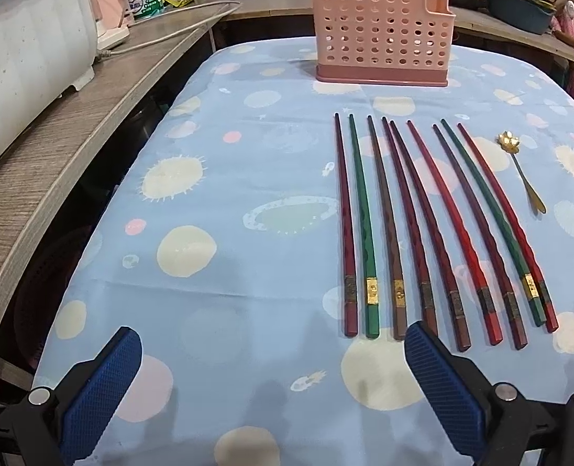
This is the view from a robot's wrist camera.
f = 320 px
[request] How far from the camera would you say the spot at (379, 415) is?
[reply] The spot at (379, 415) lies at roughly 15.1 centimetres from the camera.
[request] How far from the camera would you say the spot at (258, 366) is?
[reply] The spot at (258, 366) lies at roughly 17.6 centimetres from the camera.
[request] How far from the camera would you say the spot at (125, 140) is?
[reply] The spot at (125, 140) lies at roughly 52.4 centimetres from the camera.
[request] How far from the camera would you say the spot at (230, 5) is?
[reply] The spot at (230, 5) lies at roughly 57.4 centimetres from the camera.
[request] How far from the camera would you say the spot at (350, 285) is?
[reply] The spot at (350, 285) lies at roughly 20.3 centimetres from the camera.
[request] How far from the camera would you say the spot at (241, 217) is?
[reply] The spot at (241, 217) lies at roughly 25.0 centimetres from the camera.
